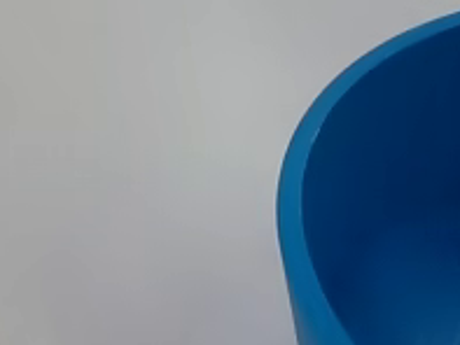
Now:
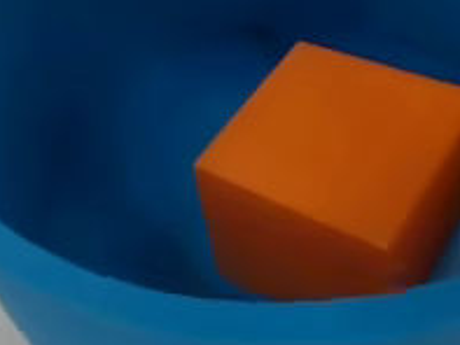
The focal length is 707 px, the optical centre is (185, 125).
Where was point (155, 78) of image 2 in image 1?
[419, 231]
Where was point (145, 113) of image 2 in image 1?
[410, 264]
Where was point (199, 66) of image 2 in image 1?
out of view
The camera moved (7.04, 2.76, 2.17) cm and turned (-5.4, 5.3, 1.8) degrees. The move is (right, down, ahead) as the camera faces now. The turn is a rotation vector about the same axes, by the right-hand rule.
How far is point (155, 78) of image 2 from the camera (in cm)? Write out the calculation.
In image 1: (419, 231)
Lens distortion: small
Corrected for the turn = (419, 231) rotated by (5.4, -5.3, -1.8) degrees = (349, 156)
Disparity in x = 349 - 155 = 194 px
Pixels from centre = 349 - 185 = 164 px
Depth = (focal length * move right - pixels from centre * move ahead) / disparity = (707 * 7.04 - 164 * 2.17) / 194 = (4977.28 - 355.88) / 194 = 4621.4 / 194 = 23.8 cm
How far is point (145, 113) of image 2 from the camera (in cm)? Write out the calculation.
In image 1: (410, 264)
Lens distortion: small
Corrected for the turn = (410, 264) rotated by (5.4, -5.3, -1.8) degrees = (340, 187)
Disparity in x = 340 - 145 = 195 px
Pixels from centre = 340 - 185 = 155 px
Depth = (focal length * move right - pixels from centre * move ahead) / disparity = (707 * 7.04 - 155 * 2.17) / 195 = (4977.28 - 336.35) / 195 = 4640.93 / 195 = 23.8 cm
